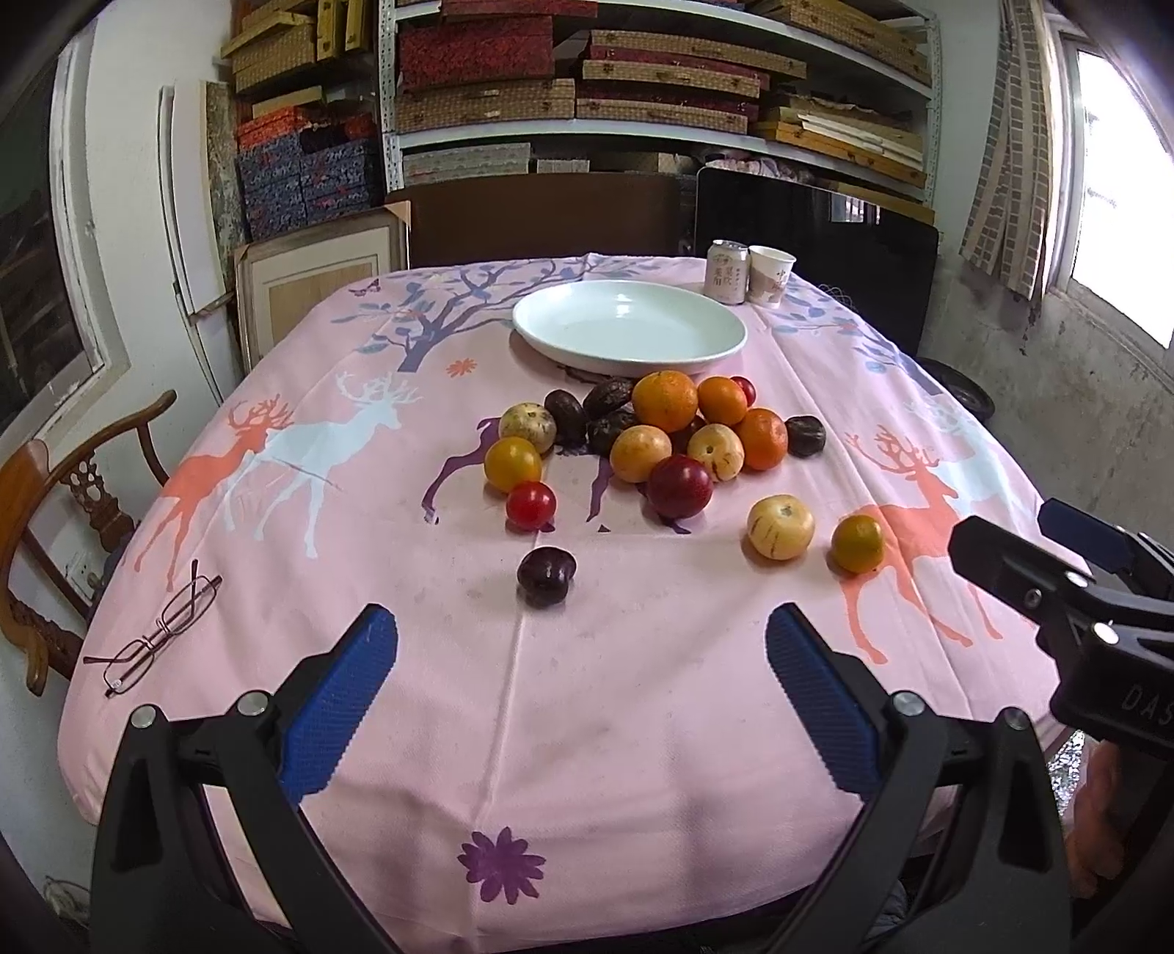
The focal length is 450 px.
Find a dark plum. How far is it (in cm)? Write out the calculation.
Pixel: (545, 576)
Edges: (518, 567), (570, 586)
Span in pixels = sqrt((570 - 518)^2 + (586 - 567)^2) = 55 px
True span: about 2.9 cm
Distance from the camera = focal length * true span / span in pixels = 450 * 2.9 / 55 = 23.7 cm
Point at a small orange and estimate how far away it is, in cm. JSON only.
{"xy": [857, 543], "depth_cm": 23.7}
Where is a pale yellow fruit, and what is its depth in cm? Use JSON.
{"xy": [780, 527], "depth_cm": 24.3}
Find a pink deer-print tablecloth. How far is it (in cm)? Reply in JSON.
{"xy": [412, 660], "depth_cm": 20.7}
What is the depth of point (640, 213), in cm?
118.8
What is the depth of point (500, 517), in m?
0.289
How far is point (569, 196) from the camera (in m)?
1.149
